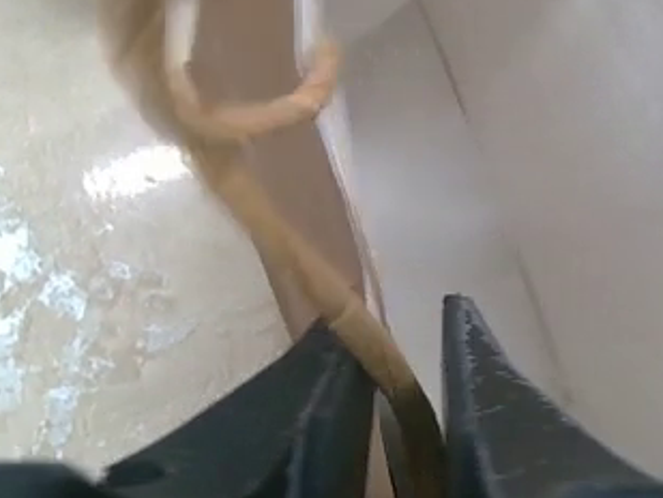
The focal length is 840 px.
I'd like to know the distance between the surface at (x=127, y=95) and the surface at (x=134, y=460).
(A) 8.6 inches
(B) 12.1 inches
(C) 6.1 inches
(B)

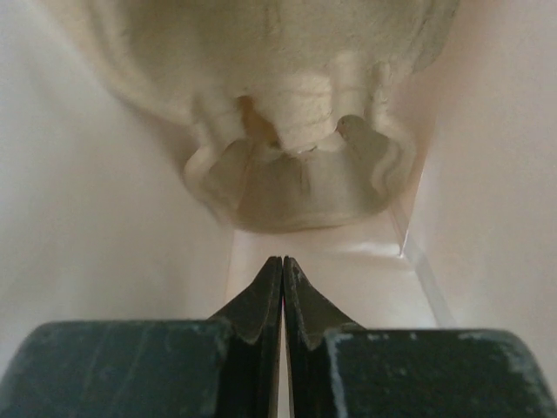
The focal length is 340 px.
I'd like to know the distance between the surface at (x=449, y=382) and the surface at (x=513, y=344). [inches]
0.3 inches

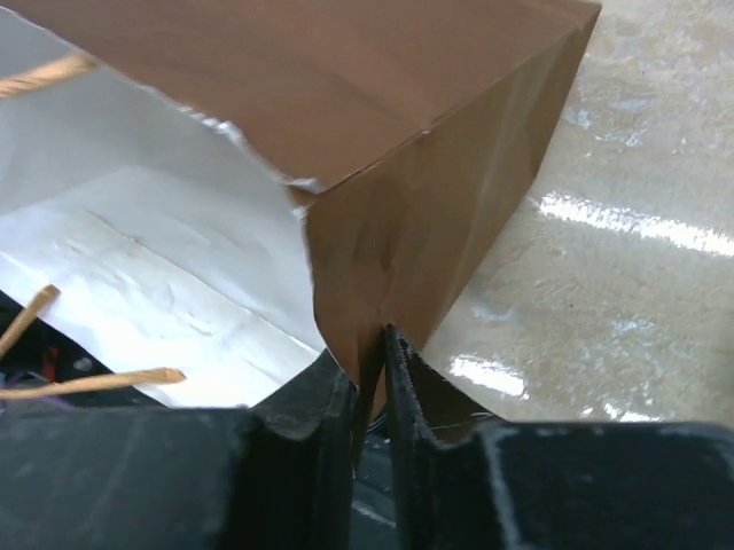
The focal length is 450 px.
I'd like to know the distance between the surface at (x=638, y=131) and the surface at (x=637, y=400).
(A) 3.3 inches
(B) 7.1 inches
(B)

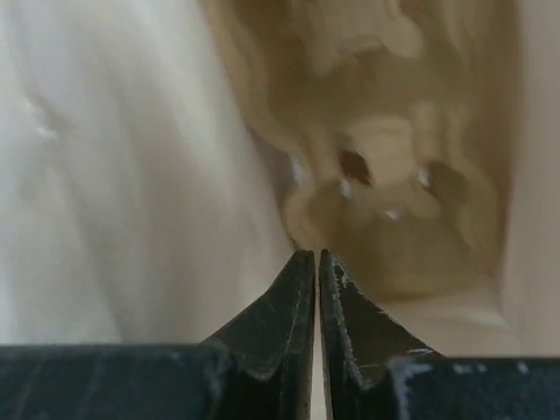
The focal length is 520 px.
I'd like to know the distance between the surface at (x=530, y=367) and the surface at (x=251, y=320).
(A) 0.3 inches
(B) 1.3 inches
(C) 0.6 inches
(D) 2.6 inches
(D)

